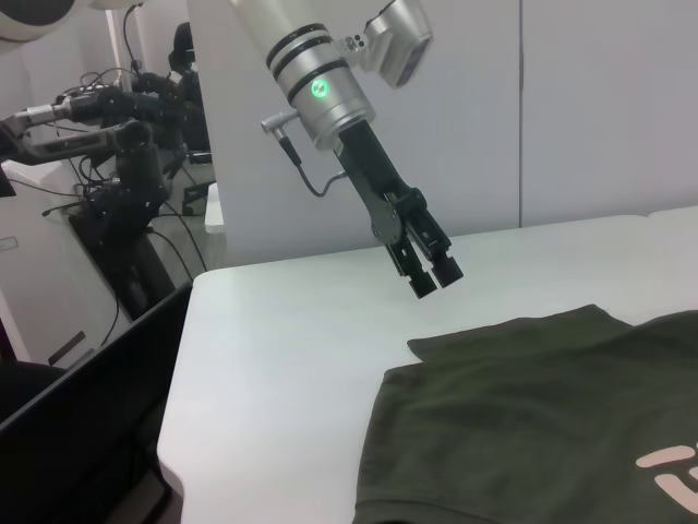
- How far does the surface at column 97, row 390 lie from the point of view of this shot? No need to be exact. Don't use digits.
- six hundred thirty-two millimetres
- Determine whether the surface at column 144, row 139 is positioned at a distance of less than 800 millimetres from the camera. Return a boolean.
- false
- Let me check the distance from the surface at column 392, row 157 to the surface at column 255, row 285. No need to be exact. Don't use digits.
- two hundred forty-four millimetres
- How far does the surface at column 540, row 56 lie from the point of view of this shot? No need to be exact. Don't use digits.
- eight hundred thirty-six millimetres
